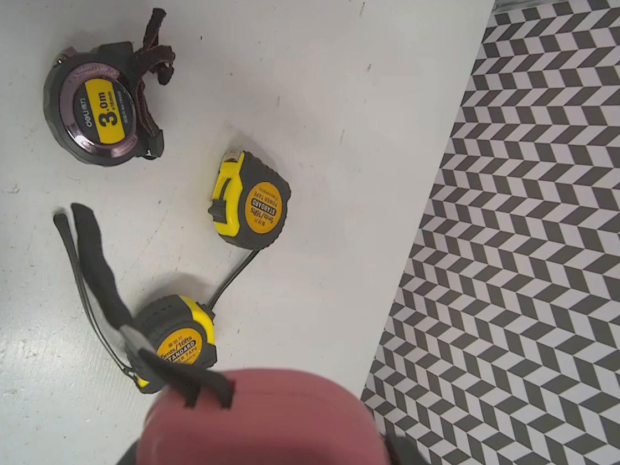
<question>Given the dark tape measure at <103, 109> and the surface at <281, 10>, return the one farther from the camera.</question>
<answer>the surface at <281, 10></answer>
<question>between the surface at <158, 401> and the surface at <550, 15> which is further from camera</question>
<answer>the surface at <550, 15></answer>
<question>Tell me the distance between the camera and the surface at <223, 377>.</question>
<answer>8.5 cm</answer>
